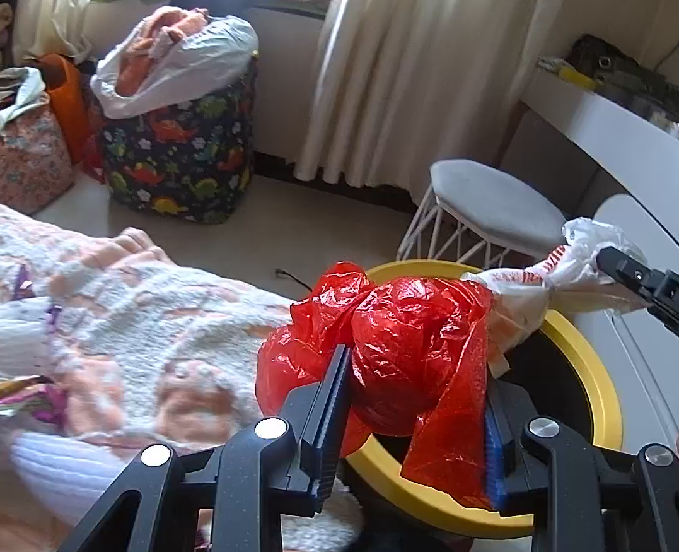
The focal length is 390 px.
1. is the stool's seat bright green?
no, it's grey.
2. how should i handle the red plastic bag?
grip it gently but firmly, since thin plastic can tear or slip.
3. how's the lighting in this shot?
it's fairly soft indoor light, with shiny highlights on the plastic bags.
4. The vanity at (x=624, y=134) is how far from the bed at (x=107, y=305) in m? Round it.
It comes to 0.89 m.
